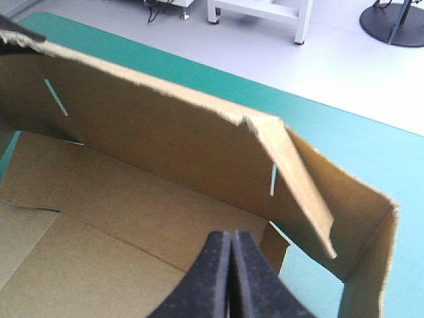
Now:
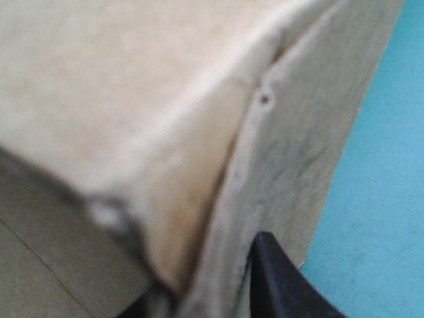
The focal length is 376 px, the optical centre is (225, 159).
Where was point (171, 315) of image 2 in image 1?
on the gripper
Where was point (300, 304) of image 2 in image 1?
on the gripper
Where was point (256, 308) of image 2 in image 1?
on the gripper
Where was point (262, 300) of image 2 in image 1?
on the gripper
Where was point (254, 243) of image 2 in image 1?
on the gripper
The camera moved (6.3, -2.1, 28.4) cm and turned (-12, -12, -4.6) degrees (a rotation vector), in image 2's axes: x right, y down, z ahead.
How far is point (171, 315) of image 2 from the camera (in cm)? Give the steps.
In image 1: it moves with the camera, so can't triangulate
Depth by eye ~ 7.3 cm
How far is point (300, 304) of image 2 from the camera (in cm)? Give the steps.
In image 1: it moves with the camera, so can't triangulate
Depth by eye ~ 7.8 cm
